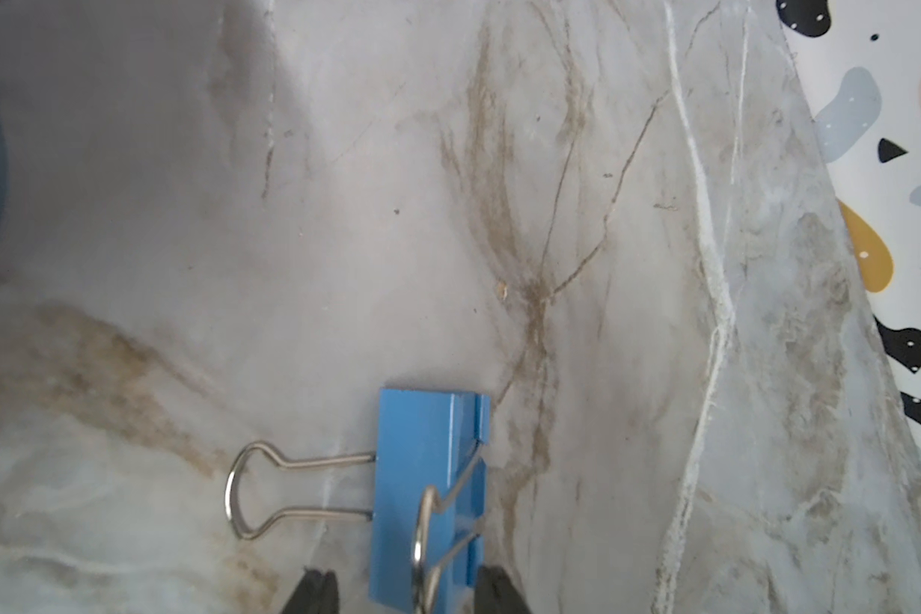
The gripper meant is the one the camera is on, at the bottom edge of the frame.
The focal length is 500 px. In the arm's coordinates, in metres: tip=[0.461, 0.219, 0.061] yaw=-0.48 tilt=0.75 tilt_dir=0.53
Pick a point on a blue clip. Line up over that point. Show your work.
Blue clip: pixel (429, 488)
Going straight down, the gripper lands at: (339, 537)
Error right in the picture ≈ 0.015 m
Error up in the picture ≈ 0.013 m
Picture right, in the arm's axes = (cos(yaw), sin(yaw)) = (cos(-0.48), sin(-0.48)) = (0.887, -0.462)
Picture up, in the arm's axes = (-sin(yaw), cos(yaw)) = (0.462, 0.887)
Move = error right · picture right + error up · picture up = 0.015 · (0.887, -0.462) + 0.013 · (0.462, 0.887) = (0.019, 0.005) m
Target = tip + move = (0.461, 0.219) + (0.019, 0.005) = (0.480, 0.224) m
Length of the move = √(0.019² + 0.005²) = 0.01965 m
Already lined up (within 0.02 m)? 0.01965 < 0.02, so yes
